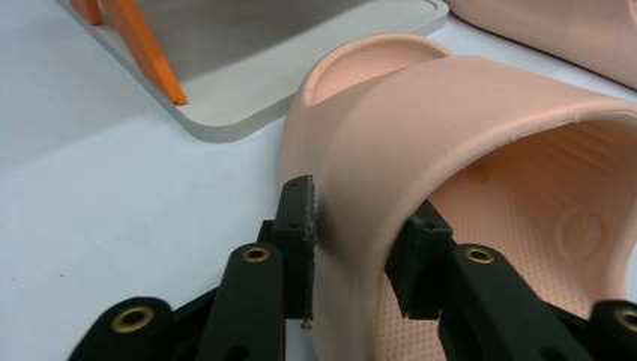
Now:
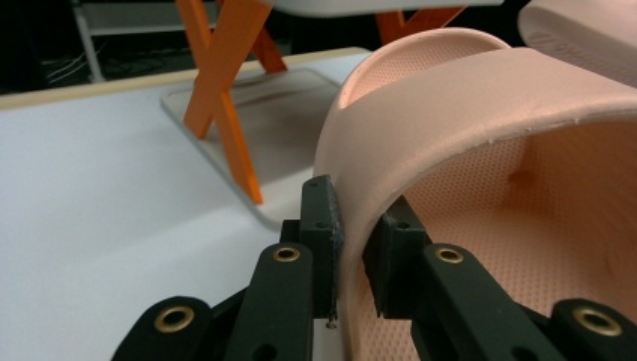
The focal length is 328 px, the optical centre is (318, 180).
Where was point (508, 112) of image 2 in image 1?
moved
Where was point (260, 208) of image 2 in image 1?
[184, 110]
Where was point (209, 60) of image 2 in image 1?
out of view
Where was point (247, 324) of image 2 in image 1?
on the gripper
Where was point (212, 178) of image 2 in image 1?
[119, 79]
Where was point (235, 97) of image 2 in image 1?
out of view
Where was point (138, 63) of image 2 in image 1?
out of view
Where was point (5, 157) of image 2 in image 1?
out of view
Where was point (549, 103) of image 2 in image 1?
moved
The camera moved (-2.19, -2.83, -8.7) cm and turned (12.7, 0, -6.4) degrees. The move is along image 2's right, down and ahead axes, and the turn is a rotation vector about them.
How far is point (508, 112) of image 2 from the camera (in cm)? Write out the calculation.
Same point in image 1: it moved, so can't triangulate
Depth by eye ~ 7.3 cm
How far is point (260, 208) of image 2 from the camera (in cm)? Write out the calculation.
Same point in image 1: (184, 110)
Lens distortion: small
Without the rotation = (184, 110) rotated by (-12.7, 0, 6.4) degrees = (192, 170)
Disparity in x = 192 - 260 = -68 px
Pixels from centre = 192 - 318 = -126 px
Depth = (focal length * move right - pixels from centre * move ahead) / disparity = (328 * (-2.19) - (-126) * (-8.7)) / (-68) = (-718.32 - 1096.2) / (-68) = -1814.52 / (-68) = 26.7 cm
